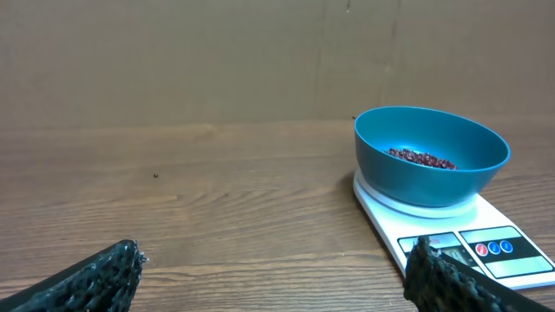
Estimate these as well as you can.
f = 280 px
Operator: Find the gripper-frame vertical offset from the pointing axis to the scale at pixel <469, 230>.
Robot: 13.5 cm down
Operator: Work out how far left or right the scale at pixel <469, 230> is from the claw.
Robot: 21.0 cm to the right
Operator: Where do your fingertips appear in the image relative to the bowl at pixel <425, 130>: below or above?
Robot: Below
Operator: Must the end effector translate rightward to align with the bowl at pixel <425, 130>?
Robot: Yes
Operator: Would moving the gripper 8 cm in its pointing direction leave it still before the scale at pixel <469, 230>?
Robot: Yes
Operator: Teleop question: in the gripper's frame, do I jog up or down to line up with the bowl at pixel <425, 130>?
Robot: Down
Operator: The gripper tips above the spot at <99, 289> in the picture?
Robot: Yes
